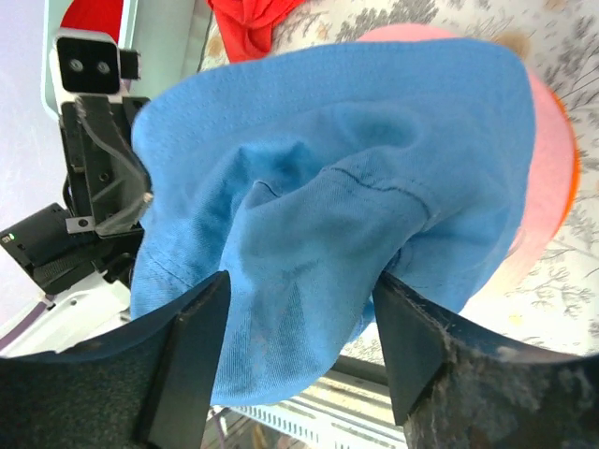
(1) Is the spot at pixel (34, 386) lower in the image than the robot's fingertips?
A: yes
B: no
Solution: A
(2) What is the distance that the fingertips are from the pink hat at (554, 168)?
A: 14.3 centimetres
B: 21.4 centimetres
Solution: B
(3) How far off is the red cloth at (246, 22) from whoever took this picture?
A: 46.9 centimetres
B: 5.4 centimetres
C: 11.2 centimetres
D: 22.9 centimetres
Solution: A
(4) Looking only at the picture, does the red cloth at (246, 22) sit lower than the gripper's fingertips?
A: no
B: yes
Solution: A
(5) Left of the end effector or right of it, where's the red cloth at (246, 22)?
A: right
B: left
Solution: B
